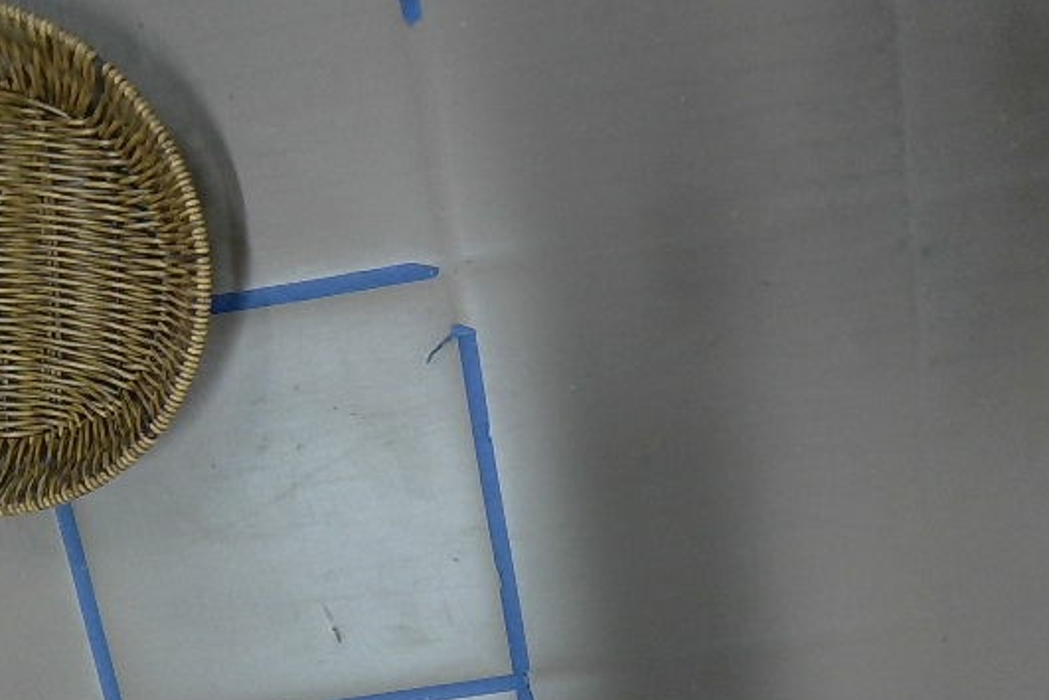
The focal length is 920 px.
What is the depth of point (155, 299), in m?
0.476
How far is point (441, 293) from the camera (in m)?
0.482
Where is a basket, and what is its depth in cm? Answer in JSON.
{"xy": [36, 188], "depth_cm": 46.7}
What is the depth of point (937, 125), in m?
0.462
